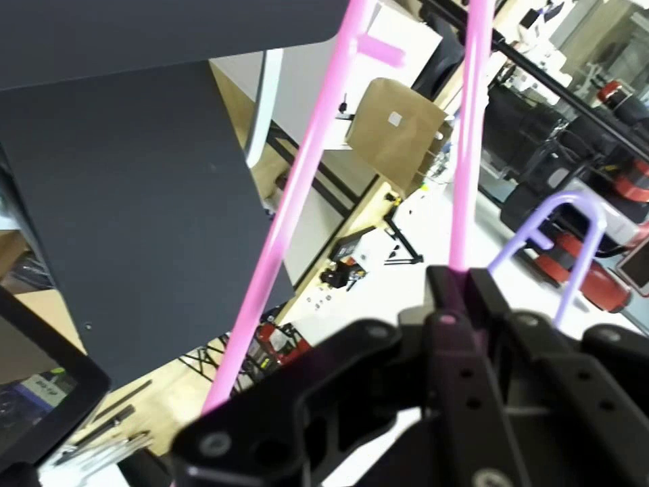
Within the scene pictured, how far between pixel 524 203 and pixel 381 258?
80.0cm

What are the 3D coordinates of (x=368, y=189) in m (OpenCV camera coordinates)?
(0.167, -0.200, 1.837)

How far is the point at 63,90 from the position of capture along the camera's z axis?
897 mm

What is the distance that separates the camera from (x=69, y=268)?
0.844 m

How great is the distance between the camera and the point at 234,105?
164.4cm

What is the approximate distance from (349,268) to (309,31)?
1.242 m

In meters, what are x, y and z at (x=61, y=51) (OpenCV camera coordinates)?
(-0.315, -0.231, 0.633)

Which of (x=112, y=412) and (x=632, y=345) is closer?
(x=632, y=345)

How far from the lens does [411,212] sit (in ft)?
7.191

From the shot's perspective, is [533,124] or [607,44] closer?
[533,124]

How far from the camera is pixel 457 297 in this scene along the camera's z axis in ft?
0.469

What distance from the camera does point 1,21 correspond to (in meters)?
0.569

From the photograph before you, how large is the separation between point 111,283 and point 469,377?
875 millimetres

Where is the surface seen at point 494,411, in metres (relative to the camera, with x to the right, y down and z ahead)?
(0.030, 0.030, 0.085)

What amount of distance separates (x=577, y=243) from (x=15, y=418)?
207.5cm

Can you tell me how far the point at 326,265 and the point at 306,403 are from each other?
1862mm

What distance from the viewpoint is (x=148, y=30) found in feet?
2.240

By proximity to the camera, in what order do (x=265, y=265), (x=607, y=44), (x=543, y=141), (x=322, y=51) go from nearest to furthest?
(x=265, y=265) → (x=322, y=51) → (x=543, y=141) → (x=607, y=44)

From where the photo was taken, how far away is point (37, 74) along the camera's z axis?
0.634 metres

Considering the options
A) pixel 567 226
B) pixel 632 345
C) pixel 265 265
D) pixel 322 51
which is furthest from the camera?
pixel 567 226

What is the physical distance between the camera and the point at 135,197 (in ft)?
3.069

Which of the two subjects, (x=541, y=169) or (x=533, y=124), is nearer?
(x=533, y=124)

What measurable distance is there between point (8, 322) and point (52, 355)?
0.270ft
